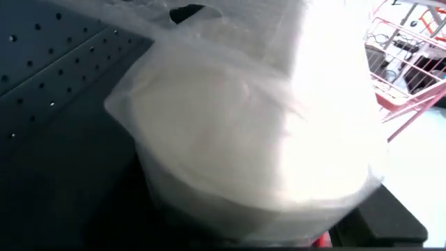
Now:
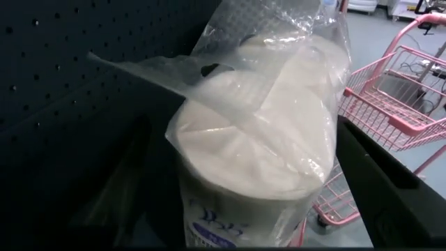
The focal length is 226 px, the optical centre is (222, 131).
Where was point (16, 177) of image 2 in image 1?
out of view
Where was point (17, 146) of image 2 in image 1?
out of view
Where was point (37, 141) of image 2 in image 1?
out of view
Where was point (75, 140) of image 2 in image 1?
[30, 153]
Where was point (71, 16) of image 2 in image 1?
out of view
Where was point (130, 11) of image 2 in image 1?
out of view
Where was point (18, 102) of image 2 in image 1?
out of view
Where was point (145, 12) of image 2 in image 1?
out of view
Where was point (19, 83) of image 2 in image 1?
out of view
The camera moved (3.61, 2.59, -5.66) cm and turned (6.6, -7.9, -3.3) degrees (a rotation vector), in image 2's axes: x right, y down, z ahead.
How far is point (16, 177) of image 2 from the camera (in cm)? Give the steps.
Same point in image 1: out of view, so can't triangulate
Depth ≈ 25.0 cm
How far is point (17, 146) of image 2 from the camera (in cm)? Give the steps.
Same point in image 1: out of view, so can't triangulate
Depth ≈ 24.5 cm
